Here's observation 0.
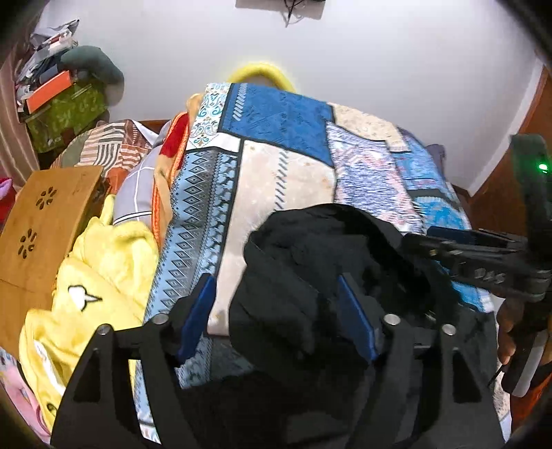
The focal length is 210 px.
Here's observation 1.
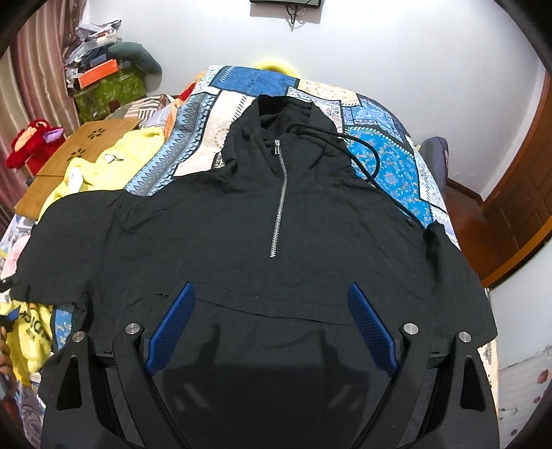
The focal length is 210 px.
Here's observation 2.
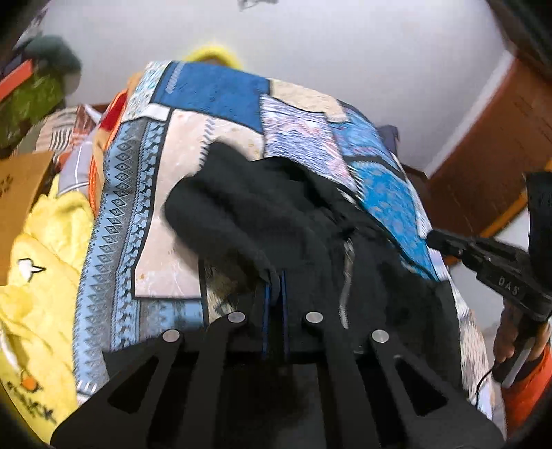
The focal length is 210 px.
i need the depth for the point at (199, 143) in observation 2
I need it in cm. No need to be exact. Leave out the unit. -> 28
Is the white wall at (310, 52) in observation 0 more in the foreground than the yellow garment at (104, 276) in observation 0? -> no
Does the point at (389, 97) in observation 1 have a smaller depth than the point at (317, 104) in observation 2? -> no
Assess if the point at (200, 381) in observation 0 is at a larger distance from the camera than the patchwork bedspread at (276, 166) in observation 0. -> no
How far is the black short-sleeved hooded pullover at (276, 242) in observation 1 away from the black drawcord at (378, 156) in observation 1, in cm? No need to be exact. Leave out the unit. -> 23
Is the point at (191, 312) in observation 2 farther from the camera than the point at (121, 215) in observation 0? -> no
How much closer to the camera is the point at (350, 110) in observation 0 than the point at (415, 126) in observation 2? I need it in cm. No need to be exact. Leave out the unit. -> 84
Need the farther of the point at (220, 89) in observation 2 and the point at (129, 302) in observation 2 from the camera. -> point at (220, 89) in observation 2
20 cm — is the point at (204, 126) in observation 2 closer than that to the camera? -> no
